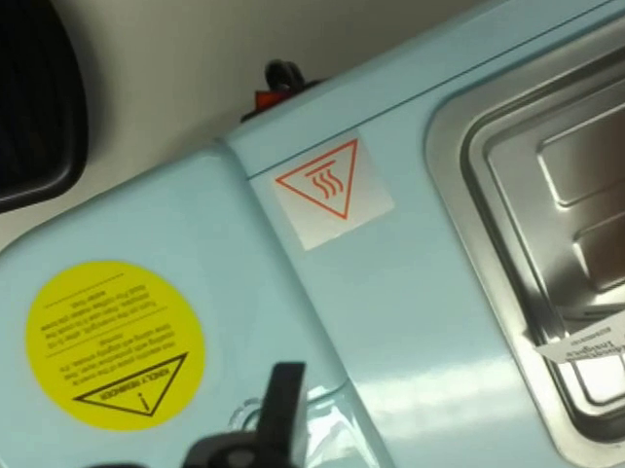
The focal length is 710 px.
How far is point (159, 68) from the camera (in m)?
0.426
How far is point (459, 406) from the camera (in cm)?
26.5
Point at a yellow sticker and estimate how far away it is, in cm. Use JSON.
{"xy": [113, 329], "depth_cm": 25.4}
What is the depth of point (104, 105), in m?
0.435
